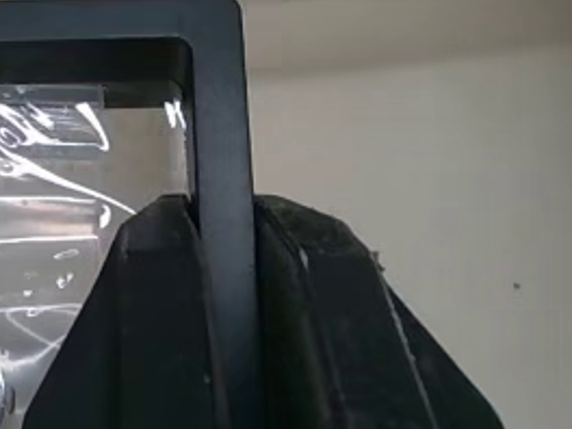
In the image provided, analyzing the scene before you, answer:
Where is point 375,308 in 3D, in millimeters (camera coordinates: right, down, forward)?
(7, 8, 75)

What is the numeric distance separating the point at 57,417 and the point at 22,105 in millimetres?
48

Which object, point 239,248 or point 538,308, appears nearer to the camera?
point 239,248

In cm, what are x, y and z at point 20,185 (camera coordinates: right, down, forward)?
(-3.2, -0.3, 9.9)

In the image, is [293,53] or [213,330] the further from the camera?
[293,53]

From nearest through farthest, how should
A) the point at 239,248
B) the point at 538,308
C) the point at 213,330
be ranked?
the point at 213,330, the point at 239,248, the point at 538,308

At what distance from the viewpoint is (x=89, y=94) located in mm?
102

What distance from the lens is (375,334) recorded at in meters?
0.072

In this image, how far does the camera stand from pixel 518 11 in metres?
0.179

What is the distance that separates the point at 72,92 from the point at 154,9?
1.5cm

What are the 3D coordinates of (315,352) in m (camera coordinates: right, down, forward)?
(0.002, 0.011, 0.070)

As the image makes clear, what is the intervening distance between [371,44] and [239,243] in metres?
0.096

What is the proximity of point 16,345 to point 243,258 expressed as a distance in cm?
2.8

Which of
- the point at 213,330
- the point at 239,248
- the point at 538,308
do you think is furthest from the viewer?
the point at 538,308

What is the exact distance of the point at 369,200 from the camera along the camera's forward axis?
0.551 ft

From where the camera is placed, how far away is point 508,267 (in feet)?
0.536

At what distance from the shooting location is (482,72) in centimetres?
17.6

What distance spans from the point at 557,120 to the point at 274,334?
0.359ft

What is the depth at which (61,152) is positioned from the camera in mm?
100

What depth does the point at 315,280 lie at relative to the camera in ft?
0.255

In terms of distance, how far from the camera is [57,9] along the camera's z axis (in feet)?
0.312

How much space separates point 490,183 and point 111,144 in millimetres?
90

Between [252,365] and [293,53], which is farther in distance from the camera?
[293,53]
